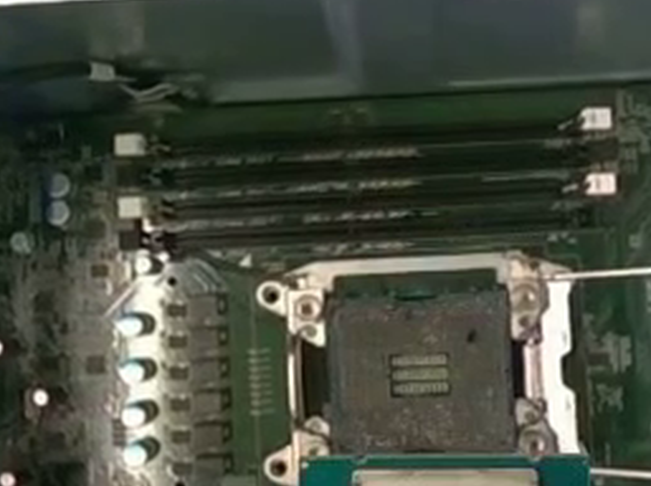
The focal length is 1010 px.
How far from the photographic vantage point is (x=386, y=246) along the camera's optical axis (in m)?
0.33

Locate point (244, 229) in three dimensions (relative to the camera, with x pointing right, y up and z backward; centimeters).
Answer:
(-2.6, 0.5, -33.0)

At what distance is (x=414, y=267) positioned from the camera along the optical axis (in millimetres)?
326

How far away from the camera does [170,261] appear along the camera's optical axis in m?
0.33

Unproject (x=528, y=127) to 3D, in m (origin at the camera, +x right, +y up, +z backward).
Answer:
(0.066, 0.037, -0.323)

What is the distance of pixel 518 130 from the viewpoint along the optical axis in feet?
1.06

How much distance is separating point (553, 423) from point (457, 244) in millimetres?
64

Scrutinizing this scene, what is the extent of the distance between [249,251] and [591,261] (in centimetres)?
11.1

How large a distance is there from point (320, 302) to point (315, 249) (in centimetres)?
1.8

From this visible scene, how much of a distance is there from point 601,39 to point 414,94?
74 mm

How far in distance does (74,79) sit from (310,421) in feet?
0.42

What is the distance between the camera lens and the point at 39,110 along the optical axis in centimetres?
32.6

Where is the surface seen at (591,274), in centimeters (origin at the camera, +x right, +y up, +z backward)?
(8.6, -1.0, -32.1)

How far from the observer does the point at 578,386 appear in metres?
0.32

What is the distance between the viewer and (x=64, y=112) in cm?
33.4

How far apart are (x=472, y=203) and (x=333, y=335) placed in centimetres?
6.2

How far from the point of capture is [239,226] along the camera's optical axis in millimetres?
331

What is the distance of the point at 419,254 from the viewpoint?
326 millimetres
